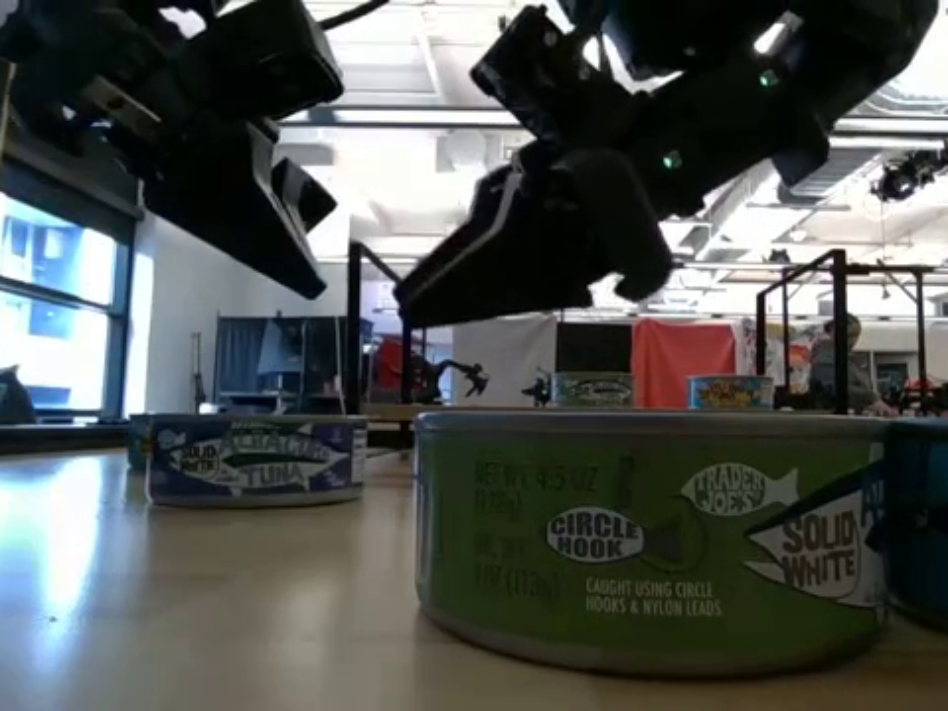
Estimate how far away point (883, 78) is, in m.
0.301
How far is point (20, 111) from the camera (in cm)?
22.4
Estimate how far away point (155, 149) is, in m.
0.279
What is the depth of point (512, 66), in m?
0.266
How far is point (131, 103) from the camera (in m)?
0.255
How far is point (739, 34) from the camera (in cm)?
30.6
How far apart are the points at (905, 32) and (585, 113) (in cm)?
15.6
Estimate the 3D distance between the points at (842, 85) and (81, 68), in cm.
31.7
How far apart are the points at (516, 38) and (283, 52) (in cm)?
11.3
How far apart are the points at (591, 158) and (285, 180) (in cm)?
18.2
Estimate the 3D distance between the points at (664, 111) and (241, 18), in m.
0.199
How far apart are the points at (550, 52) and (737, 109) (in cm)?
9.4
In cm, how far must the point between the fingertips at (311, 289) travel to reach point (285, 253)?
1.9
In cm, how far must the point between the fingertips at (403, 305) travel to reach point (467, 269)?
5.0
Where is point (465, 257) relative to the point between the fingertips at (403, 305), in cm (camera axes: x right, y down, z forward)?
3.3, -1.6, -3.8
